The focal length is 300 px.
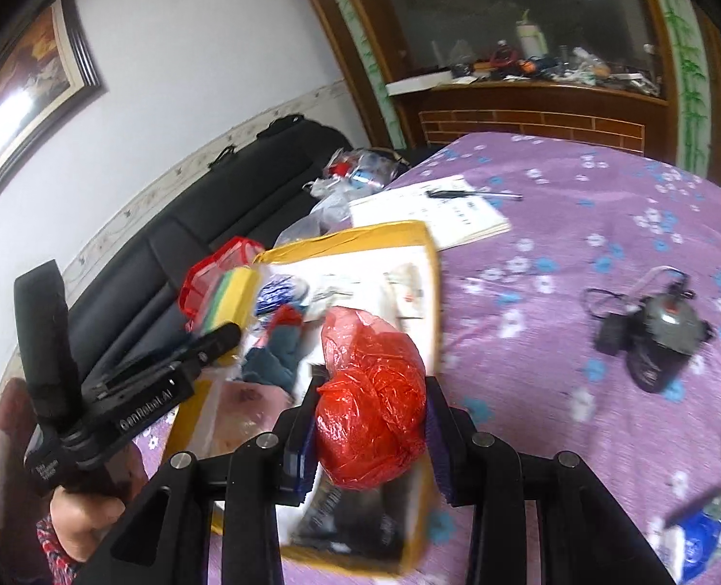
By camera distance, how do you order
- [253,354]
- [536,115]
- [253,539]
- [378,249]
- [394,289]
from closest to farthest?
[253,539] → [253,354] → [394,289] → [378,249] → [536,115]

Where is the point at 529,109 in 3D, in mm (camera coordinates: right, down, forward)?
(603, -681, 799)

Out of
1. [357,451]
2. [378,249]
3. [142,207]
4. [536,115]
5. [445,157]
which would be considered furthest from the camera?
[142,207]

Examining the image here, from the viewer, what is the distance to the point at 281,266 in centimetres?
38.2

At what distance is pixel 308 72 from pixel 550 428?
1.86 metres

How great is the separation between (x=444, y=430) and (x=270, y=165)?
130.7 centimetres

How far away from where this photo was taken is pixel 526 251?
0.939 feet

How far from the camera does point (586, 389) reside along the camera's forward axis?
16.4 cm

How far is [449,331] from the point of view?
0.816 feet

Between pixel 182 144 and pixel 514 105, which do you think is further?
pixel 182 144

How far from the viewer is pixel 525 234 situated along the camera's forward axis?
0.31 meters

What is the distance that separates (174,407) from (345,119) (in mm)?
1842

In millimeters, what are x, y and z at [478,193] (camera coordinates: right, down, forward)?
(168, -145, 390)

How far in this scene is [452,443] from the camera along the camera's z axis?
0.07m

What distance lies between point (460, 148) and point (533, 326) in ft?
1.54

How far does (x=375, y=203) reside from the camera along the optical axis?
44.9 cm

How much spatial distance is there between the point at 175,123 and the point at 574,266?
4.899 ft

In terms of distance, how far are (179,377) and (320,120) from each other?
1713mm

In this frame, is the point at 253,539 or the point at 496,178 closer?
the point at 253,539

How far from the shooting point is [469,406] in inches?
7.75

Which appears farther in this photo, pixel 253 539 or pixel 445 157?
pixel 445 157

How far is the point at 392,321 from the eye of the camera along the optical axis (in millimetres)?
240

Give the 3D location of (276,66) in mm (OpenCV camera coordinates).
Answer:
(-463, -1220, 1208)
